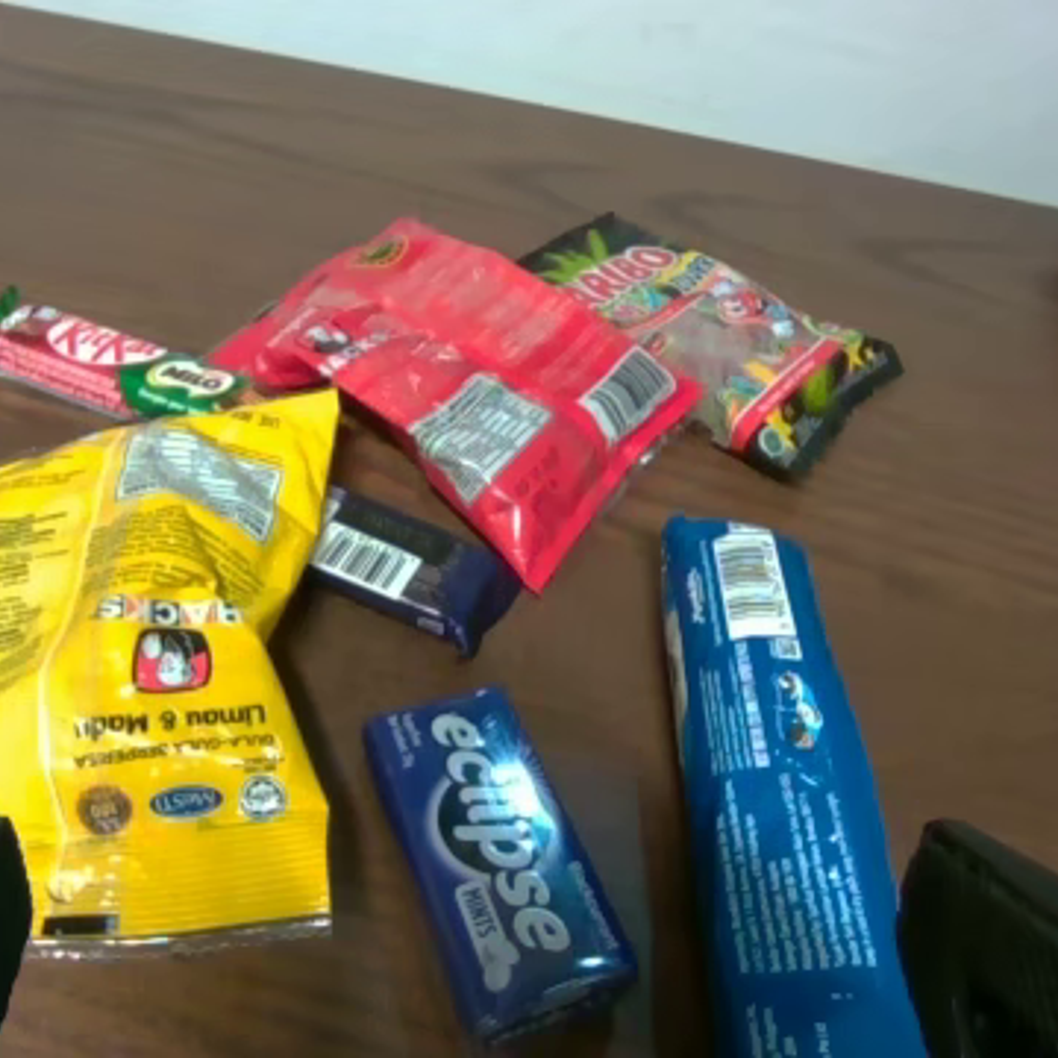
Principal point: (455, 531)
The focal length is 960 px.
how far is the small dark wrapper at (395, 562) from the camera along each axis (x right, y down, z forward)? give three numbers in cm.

-1.8, 0.9, 28.0

